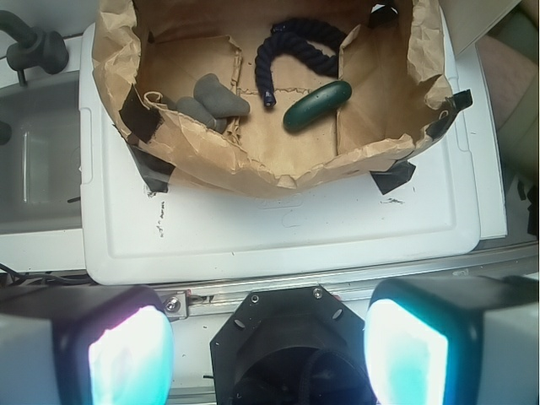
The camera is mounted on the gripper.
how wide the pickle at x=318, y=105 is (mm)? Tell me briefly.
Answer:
From the image, the width of the pickle at x=318, y=105 is estimated at 27 mm.
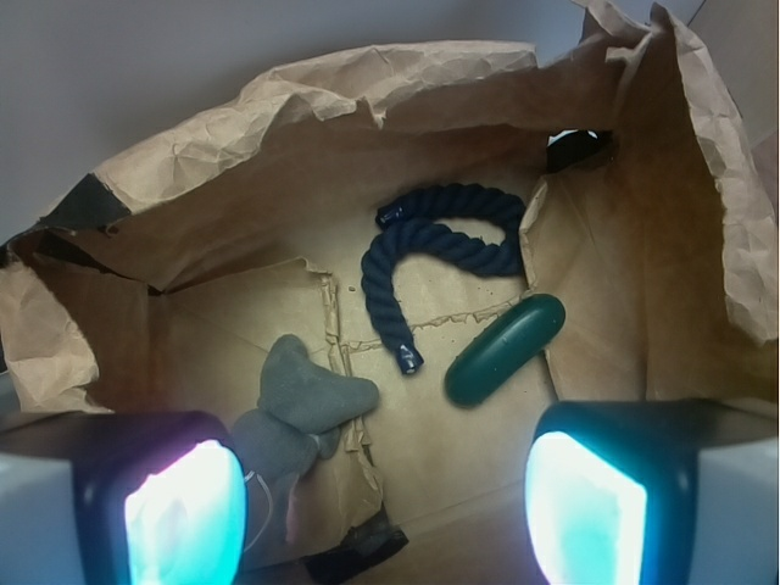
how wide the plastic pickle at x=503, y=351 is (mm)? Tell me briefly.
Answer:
From the image, the width of the plastic pickle at x=503, y=351 is estimated at 25 mm.
